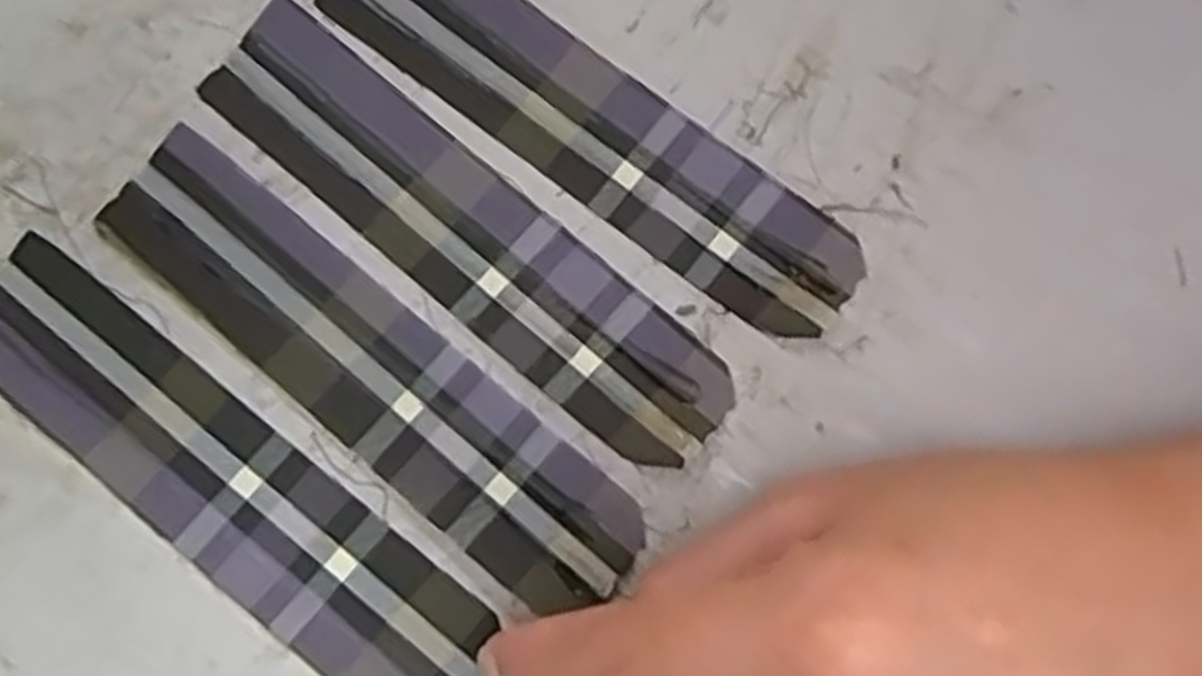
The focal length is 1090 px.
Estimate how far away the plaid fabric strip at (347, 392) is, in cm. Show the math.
Edges: (144, 170), (612, 588)
Actual size ≈ 14.0 cm
Apparent size = √((612 - 144)² + (588 - 170)²) = 627 px
Distance = focal length · actual size / apparent size = 1090 · 14.0 / 627 = 24.3 cm
